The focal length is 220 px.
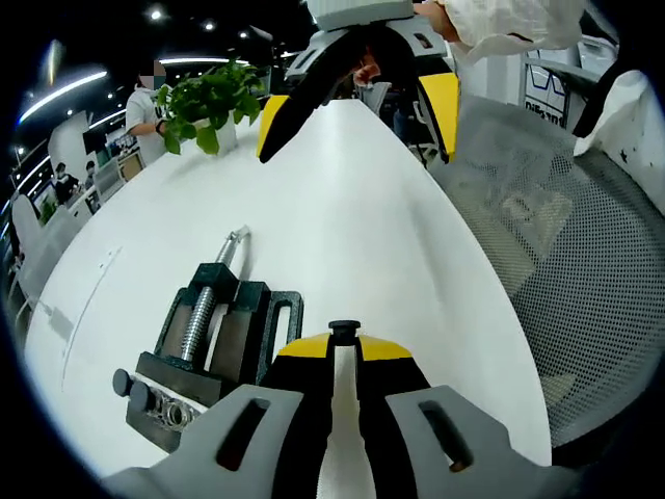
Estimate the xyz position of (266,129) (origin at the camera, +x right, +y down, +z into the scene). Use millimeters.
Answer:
(-47, -74, 122)

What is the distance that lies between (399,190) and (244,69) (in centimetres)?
57.7

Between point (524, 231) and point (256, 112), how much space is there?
719mm

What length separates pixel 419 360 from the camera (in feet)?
0.439

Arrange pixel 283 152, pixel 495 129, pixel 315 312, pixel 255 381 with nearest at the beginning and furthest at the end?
pixel 255 381 < pixel 315 312 < pixel 495 129 < pixel 283 152

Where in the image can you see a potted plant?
[203, 99]

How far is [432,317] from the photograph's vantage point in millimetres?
158

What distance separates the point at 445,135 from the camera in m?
0.083

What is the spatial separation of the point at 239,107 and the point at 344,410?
2.340 feet

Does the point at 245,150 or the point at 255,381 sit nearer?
the point at 255,381

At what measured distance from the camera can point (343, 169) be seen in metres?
0.381

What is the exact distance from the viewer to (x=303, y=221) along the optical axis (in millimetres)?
265

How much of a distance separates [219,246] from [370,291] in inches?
7.35

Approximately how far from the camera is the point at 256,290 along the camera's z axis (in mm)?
161

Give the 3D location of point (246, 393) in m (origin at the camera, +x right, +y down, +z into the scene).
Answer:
(-0.031, 0.050, 0.056)

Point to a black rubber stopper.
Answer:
(345, 329)

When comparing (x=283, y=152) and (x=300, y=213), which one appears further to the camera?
(x=283, y=152)

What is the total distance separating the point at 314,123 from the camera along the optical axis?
2.501ft

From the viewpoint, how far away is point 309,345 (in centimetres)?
9.5
